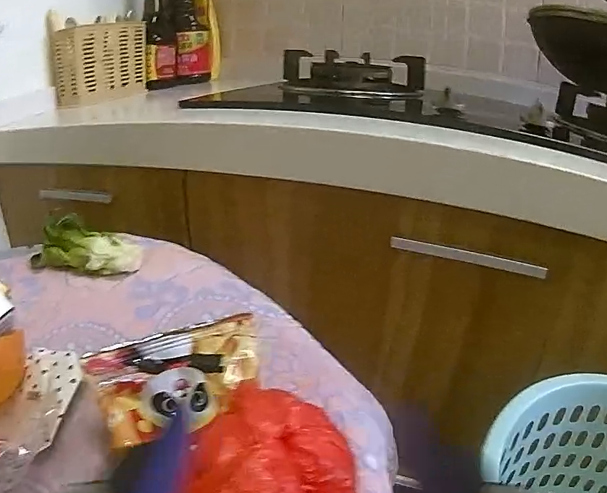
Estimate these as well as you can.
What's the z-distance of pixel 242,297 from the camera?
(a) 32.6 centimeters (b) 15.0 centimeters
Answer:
(a) 32.6 centimeters
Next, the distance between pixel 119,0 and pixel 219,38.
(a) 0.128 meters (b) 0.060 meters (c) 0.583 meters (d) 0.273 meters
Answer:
(d) 0.273 meters
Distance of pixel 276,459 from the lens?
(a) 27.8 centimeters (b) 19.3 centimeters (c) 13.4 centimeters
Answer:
(c) 13.4 centimeters
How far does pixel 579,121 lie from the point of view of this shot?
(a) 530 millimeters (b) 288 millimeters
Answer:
(a) 530 millimeters
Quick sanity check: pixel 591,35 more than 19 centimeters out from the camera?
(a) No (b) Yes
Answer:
(b) Yes
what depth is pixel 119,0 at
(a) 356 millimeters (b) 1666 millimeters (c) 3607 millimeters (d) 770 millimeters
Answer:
(d) 770 millimeters
